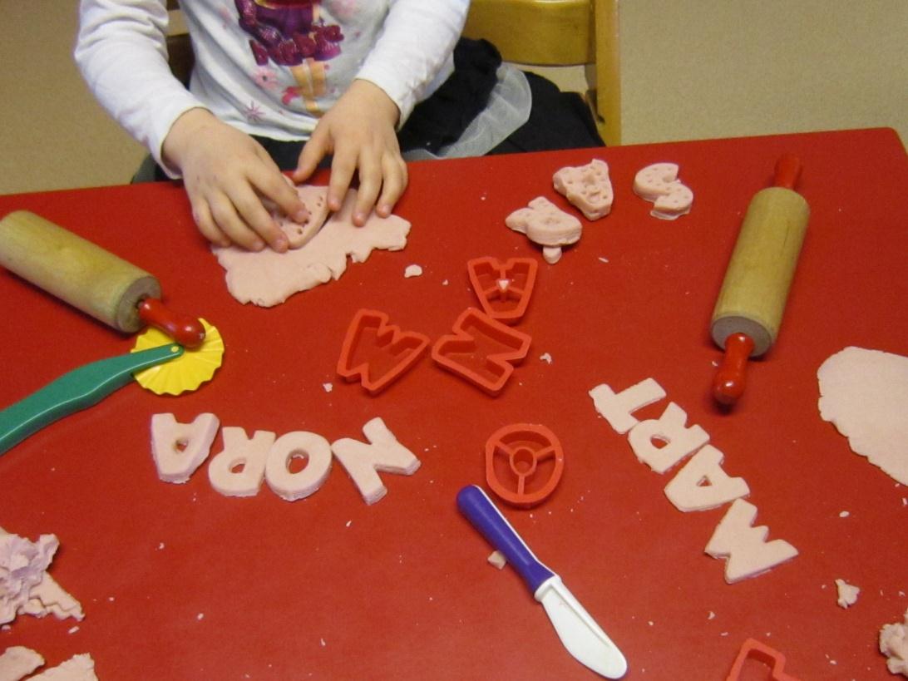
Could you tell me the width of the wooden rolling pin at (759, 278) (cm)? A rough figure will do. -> 5cm
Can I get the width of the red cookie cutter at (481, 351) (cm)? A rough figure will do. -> 5cm
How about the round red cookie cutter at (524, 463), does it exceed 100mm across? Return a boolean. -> False
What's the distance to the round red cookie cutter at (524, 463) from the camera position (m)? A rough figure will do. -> 0.82m
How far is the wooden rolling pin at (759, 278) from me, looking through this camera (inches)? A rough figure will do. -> 34in
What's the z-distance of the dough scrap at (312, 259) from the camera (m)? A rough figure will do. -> 0.94m
